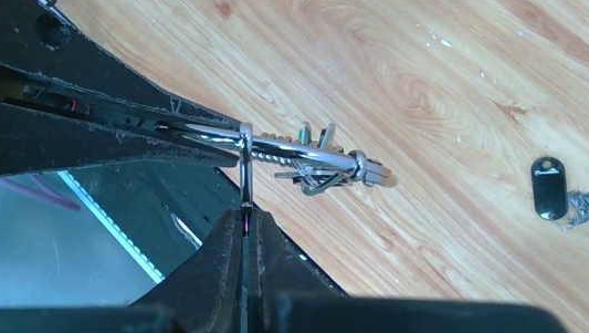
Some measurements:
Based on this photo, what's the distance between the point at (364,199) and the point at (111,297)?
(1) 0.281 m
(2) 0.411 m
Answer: 1
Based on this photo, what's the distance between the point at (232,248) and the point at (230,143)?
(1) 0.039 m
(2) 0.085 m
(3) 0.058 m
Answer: 3
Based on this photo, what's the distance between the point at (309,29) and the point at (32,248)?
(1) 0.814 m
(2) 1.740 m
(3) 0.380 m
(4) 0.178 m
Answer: 3
